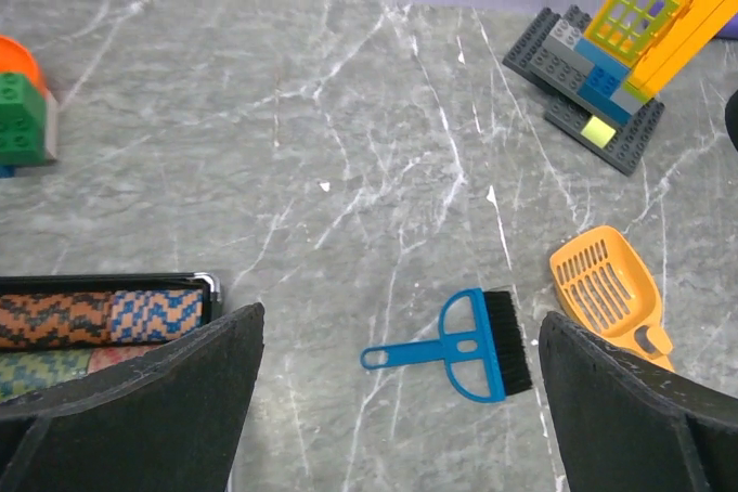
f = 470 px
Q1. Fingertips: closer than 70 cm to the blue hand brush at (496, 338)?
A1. yep

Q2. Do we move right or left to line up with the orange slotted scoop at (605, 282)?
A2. To reach the orange slotted scoop at (605, 282), the hand has to go right.

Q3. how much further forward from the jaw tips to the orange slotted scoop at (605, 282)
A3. In the gripper's forward direction, the gap from the tips to the orange slotted scoop at (605, 282) measures 22 cm.

